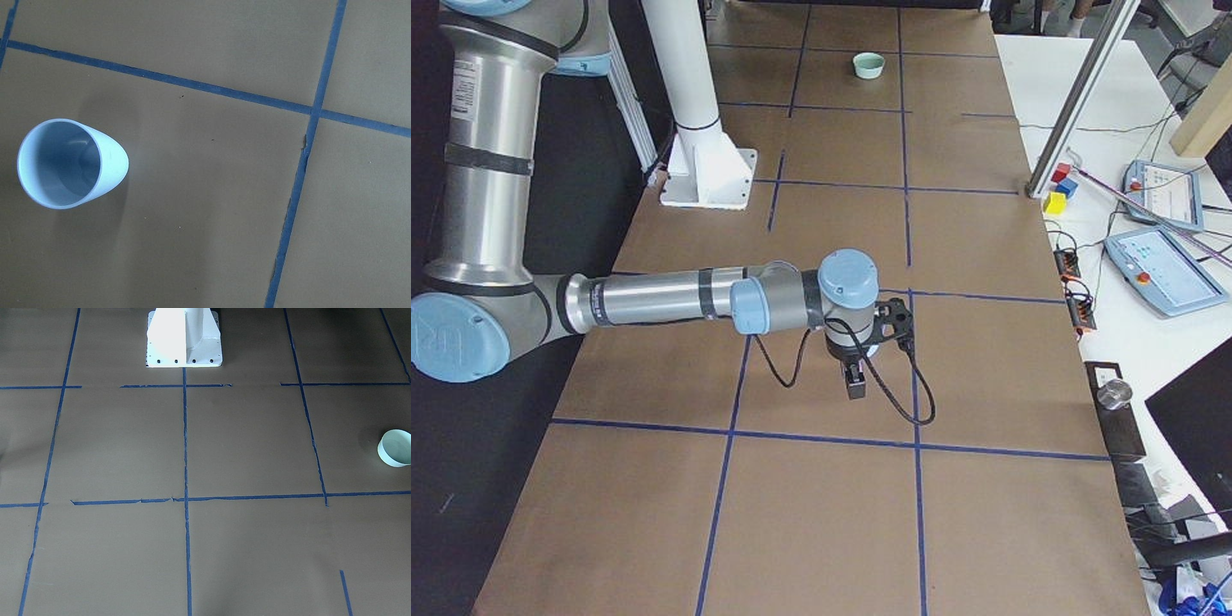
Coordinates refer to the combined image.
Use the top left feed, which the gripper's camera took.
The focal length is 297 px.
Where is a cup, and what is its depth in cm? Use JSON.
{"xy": [71, 163], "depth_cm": 33.8}
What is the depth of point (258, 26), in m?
0.357
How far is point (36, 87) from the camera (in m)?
0.374
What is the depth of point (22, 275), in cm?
36.5
